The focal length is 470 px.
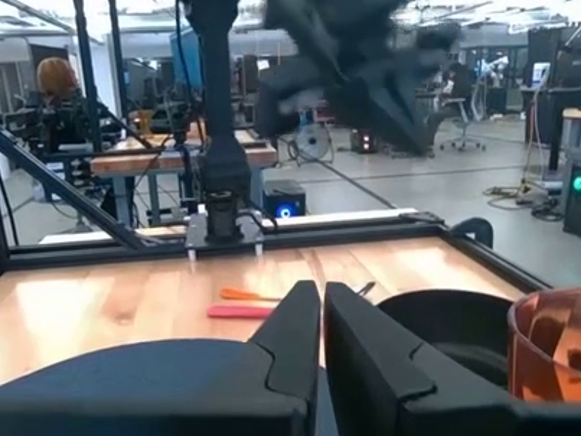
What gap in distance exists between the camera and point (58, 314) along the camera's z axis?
629 mm

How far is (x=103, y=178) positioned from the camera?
87.54 inches

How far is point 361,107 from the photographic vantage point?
0.371 metres

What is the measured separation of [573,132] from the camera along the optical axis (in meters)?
3.794

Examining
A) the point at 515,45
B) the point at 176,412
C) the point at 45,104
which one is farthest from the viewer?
the point at 515,45

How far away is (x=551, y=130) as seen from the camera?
3.852 m

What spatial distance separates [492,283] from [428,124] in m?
0.384

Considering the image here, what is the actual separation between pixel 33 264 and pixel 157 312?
13.19 inches

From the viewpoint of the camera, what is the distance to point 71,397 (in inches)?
16.94

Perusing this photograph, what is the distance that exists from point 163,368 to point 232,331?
11.0cm

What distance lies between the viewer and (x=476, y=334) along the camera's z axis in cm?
49.6

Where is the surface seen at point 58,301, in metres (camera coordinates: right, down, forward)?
(-0.343, 0.122, 0.672)

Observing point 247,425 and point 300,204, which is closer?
point 247,425

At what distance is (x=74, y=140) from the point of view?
7.960 ft

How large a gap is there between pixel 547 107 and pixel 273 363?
4398 mm

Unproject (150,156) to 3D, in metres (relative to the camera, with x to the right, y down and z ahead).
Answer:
(-0.662, -0.289, 2.195)

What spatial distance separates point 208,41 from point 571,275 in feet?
8.741

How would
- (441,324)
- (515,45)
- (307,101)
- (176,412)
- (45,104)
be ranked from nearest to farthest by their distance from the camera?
(176,412) < (307,101) < (441,324) < (45,104) < (515,45)

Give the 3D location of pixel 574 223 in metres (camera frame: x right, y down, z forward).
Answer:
(1.953, 0.037, 3.264)

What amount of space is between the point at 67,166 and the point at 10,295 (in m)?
1.710

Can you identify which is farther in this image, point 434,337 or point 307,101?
point 434,337

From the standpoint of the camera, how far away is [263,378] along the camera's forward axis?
0.062 meters

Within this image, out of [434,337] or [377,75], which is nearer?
[377,75]
